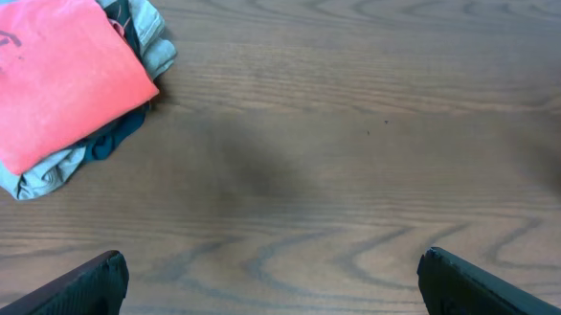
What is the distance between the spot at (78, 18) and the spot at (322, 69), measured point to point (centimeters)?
33.9 cm
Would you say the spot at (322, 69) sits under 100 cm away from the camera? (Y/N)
Y
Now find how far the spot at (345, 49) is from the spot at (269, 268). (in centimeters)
38.4 cm
